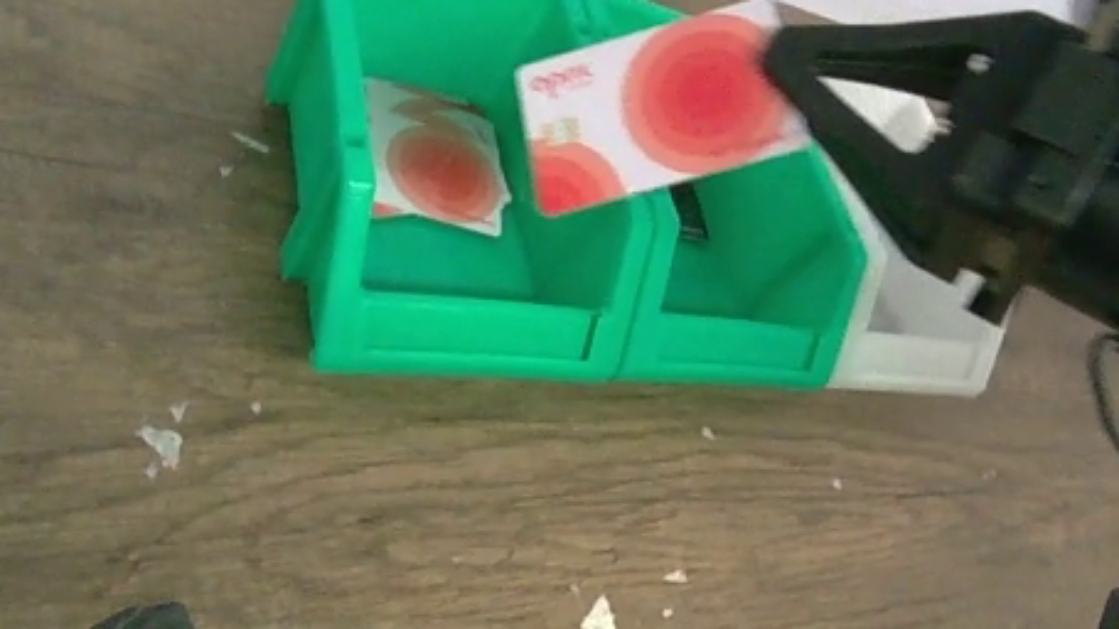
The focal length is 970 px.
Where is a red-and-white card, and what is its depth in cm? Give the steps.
Position in the image: (667, 104)
Edges: (528, 142), (766, 78)
Apparent span = √((766 - 528)² + (142 - 78)²) = 246 px
Actual span ≈ 7.7 cm
Depth = focal length × actual span / apparent span = 970 × 7.7 / 246 = 30.4 cm
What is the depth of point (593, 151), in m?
0.304
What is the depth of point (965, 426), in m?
0.553
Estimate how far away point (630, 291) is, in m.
0.379
